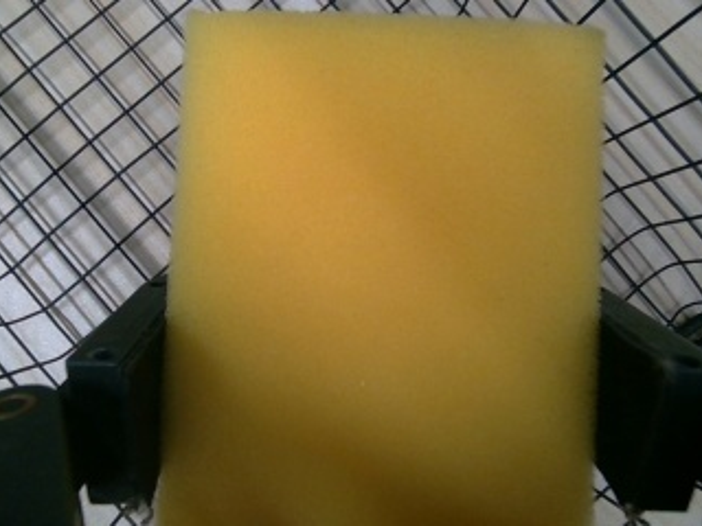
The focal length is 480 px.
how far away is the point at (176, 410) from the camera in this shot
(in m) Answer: The point at (176, 410) sits 0.071 meters from the camera.
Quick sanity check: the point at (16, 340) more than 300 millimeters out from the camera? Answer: No.
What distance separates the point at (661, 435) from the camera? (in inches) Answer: The point at (661, 435) lies at roughly 2.6 inches from the camera.
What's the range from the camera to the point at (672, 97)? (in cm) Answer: The camera sees the point at (672, 97) at a depth of 14.3 centimeters.
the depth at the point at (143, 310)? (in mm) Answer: The point at (143, 310) sits 75 millimeters from the camera.
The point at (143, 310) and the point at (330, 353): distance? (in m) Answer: The 3D distance between the point at (143, 310) and the point at (330, 353) comes to 0.031 meters.
